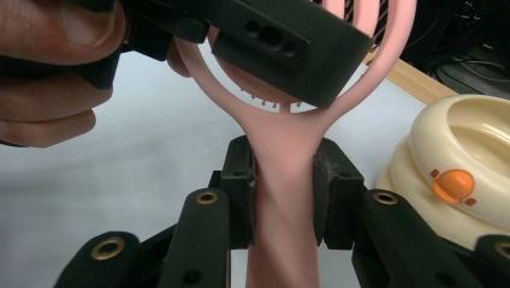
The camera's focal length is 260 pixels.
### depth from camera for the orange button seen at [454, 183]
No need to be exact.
From where the picture was taken, the orange button seen at [454, 183] is about 0.15 m away.

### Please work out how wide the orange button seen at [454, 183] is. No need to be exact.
The physical width of the orange button seen at [454, 183] comes out to 0.02 m.

